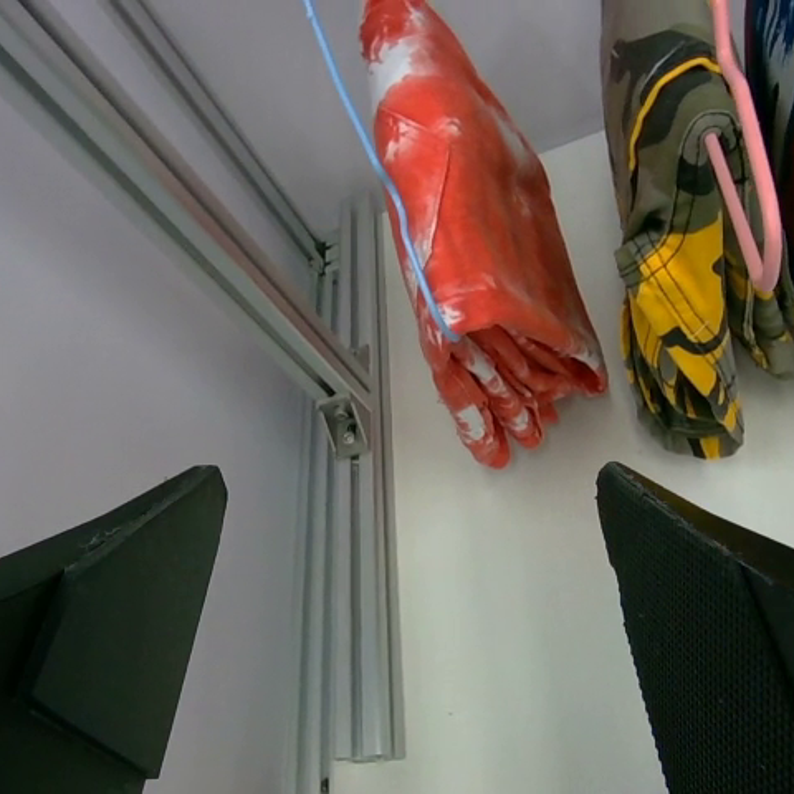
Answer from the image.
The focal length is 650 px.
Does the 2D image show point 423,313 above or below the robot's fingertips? Above
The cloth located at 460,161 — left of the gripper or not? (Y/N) N
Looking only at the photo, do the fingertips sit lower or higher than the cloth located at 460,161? Lower
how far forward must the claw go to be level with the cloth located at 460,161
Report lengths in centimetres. Roughly 24.5 cm
